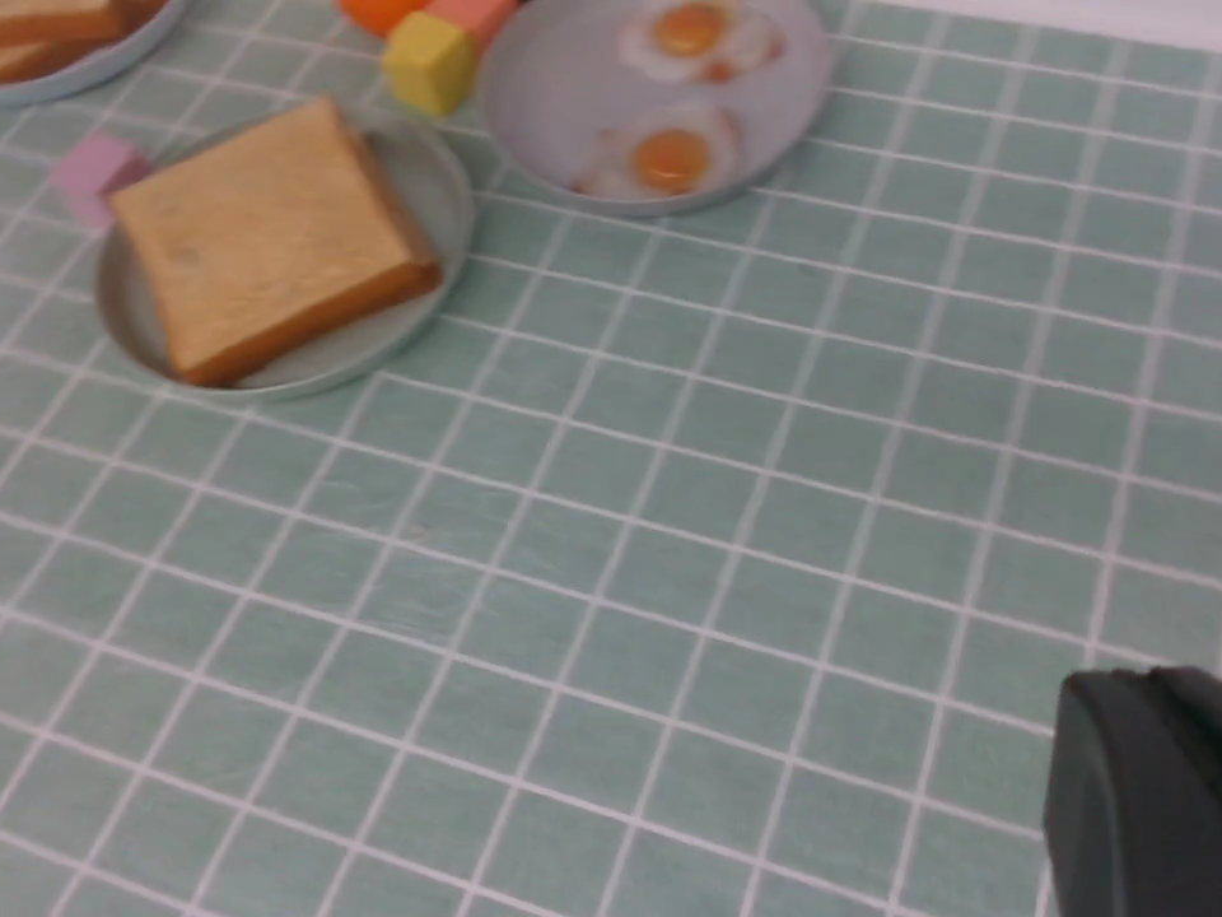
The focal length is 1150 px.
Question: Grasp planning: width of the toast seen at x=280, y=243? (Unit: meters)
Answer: about 0.120 m

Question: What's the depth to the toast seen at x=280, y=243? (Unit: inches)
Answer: about 21.3 in

